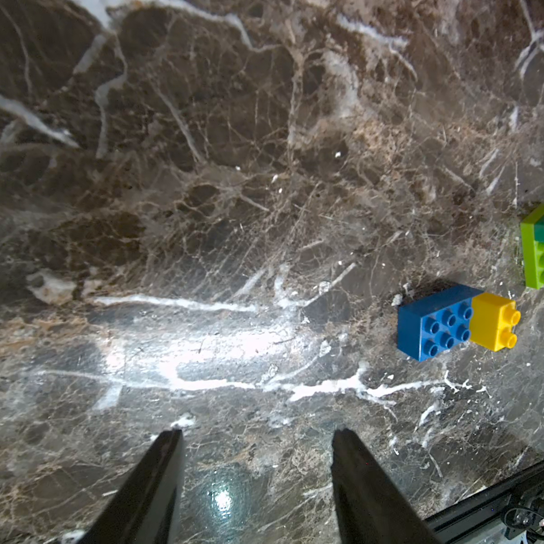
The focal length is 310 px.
- Left or right: which way must the jaws travel to line up with the blue brick seen at column 435, row 324? Format: JSON
- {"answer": "right"}
- Along the tool's pointing axis, how far past the tip is the blue brick seen at column 435, row 324? In m, please. Format: JSON
- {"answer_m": 0.104}
